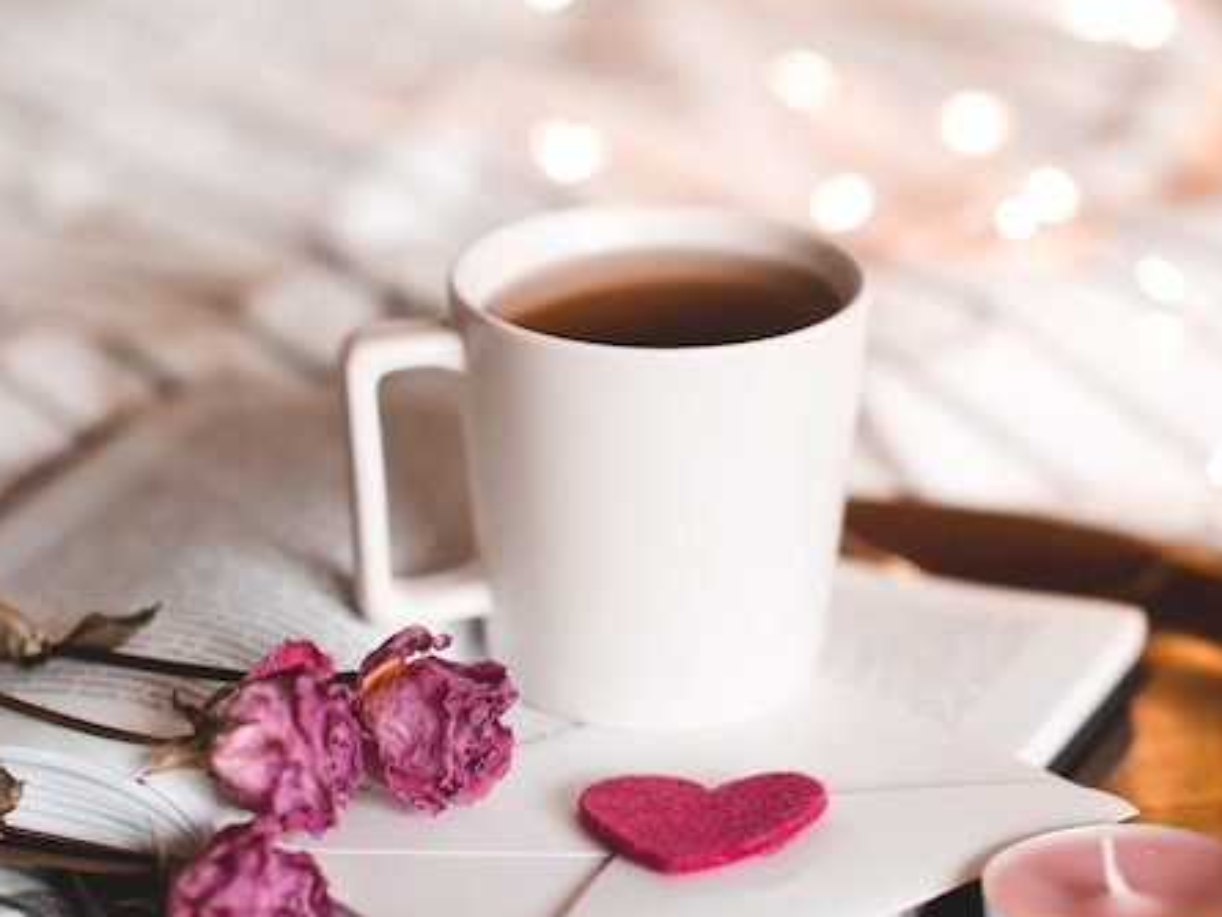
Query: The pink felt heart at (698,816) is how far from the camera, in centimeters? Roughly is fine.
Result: Approximately 51cm
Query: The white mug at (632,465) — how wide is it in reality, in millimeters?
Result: Approximately 86mm
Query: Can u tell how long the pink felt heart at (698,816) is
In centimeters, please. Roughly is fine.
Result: Approximately 4cm
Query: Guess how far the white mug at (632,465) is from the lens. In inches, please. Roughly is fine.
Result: Approximately 21in
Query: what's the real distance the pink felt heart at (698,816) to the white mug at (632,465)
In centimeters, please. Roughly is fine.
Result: Approximately 6cm
